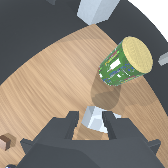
- Taking depth into account, what's the distance between the can near <126, 62> and the block near <95, 119>?
- It comes to 10.4 centimeters.
- Tell me the distance from the viewpoint to the block near <95, 119>.
- That's 14.8 centimeters.
- depth of point <13, 20>
- 114.6 centimeters or so.
- which of point <27, 67> and the can near <126, 62> does the camera see from farther away
- Point <27, 67> is further.
- Give me the difference in range between point <58, 16> and point <13, 112>, the first being farther.
- About 121.3 centimeters further away.
- What depth would a depth sensor at the camera report for point <75, 12>?
- Somewhere near 149.0 centimeters.
- Quick one: point <47, 100> nearer the lens than point <95, 77>? (Y/N)
- Y
